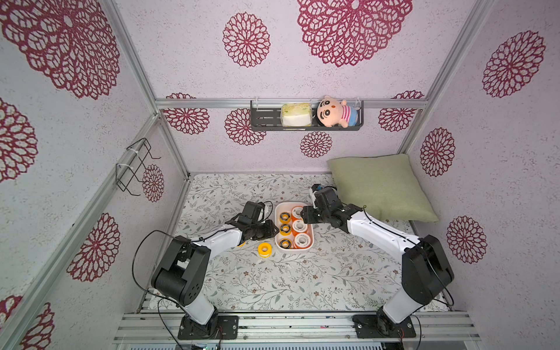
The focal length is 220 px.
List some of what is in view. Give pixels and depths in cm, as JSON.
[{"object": "aluminium base rail", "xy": [435, 325], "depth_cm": 77.3}, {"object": "yellow-green sponge pack", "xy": [292, 115], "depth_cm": 92.4}, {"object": "cartoon boy plush doll", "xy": [330, 112], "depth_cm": 85.9}]
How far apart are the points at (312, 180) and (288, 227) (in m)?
0.34
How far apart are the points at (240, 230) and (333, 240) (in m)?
0.49
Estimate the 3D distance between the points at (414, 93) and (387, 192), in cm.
45.0
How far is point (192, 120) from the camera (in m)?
1.03
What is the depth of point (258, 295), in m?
0.83
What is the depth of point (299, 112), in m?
0.92
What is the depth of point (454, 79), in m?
0.84
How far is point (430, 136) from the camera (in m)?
0.97
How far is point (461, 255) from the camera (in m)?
0.81
